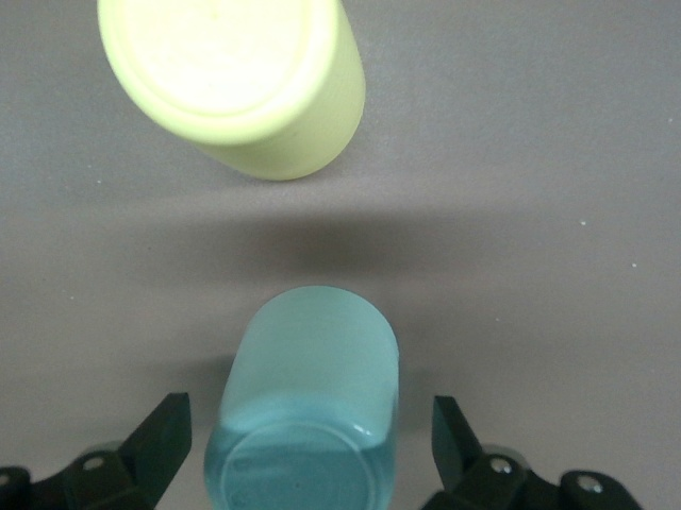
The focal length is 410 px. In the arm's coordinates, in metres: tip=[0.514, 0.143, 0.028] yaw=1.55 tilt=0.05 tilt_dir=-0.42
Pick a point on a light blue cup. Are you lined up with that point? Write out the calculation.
Light blue cup: at (303, 436)
Spot straight below the gripper: (316, 406)
Error right in the image ≈ 0.001 m
Error up in the image ≈ 0.019 m (measured parallel to the ground, though from here the point appears below the landing spot)
Image right, in the arm's axes = (cos(yaw), sin(yaw)) = (cos(1.55), sin(1.55)) = (0.021, 1.000)
Image up, in the arm's axes = (-sin(yaw), cos(yaw)) = (-1.000, 0.021)
Move = error right × image right + error up × image up = 0.001 × (0.021, 1.000) + 0.019 × (-1.000, 0.021) = (-0.019, 0.001) m
New position = tip + move = (0.514, 0.143) + (-0.019, 0.001) = (0.495, 0.144) m
Length of the move = √((-0.019)² + 0.001²) = 0.019 m
Lined up (within 0.02 m)? 0.019 < 0.02, so yes
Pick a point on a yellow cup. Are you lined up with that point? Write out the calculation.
Yellow cup: at (256, 80)
Spot straight below the gripper: (316, 406)
Error right in the image ≈ -0.008 m
Error up in the image ≈ 0.111 m
Image right, in the arm's axes = (cos(yaw), sin(yaw)) = (cos(1.55), sin(1.55)) = (0.021, 1.000)
Image up, in the arm's axes = (-sin(yaw), cos(yaw)) = (-1.000, 0.021)
Move = error right × image right + error up × image up = -0.008 × (0.021, 1.000) + 0.111 × (-1.000, 0.021) = (-0.111, -0.006) m
New position = tip + move = (0.514, 0.143) + (-0.111, -0.006) = (0.403, 0.137) m
Length of the move = √((-0.111)² + (-0.006)²) = 0.111 m
Lined up (within 0.02 m)? 0.111 ≥ 0.02, so no
